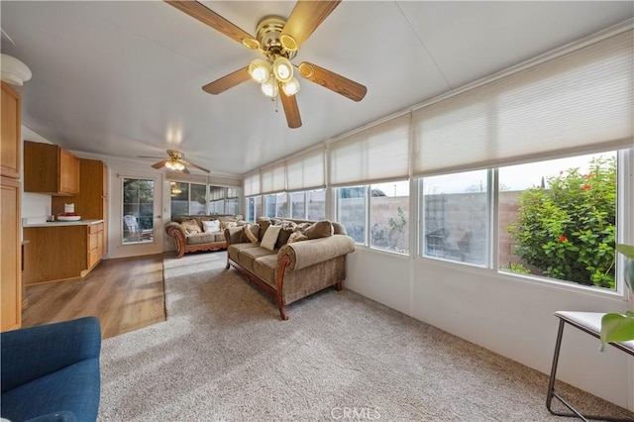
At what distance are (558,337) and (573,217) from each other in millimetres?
849

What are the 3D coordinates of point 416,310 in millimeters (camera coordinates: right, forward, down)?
(1050, 2184, 1050)

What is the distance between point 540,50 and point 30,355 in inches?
131

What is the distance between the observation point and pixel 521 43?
1371 mm

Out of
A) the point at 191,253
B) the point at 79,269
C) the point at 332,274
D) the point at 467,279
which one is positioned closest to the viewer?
the point at 467,279

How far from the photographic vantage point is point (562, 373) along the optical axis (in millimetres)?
1418

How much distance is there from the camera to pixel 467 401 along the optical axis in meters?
1.26

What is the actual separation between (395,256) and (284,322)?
1.41 metres

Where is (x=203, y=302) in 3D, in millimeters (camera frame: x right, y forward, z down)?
(-1348, 2461, 1089)

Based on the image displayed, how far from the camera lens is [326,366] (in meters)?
1.52

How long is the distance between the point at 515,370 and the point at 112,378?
9.22ft

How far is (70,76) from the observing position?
1.73 metres

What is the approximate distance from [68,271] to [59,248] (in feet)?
1.25

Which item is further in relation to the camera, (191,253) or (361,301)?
(191,253)

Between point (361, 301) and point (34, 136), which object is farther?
point (34, 136)

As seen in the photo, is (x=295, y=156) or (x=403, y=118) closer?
(x=403, y=118)

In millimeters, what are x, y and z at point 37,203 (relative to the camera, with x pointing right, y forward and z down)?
(-4329, 3203, -115)

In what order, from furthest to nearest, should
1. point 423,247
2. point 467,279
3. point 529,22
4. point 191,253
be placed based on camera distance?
point 191,253 > point 423,247 > point 467,279 > point 529,22

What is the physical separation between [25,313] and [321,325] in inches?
122

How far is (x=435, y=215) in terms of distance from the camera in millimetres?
2176

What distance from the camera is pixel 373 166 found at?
262 centimetres

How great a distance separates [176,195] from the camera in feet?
18.2

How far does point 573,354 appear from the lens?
1.38 m
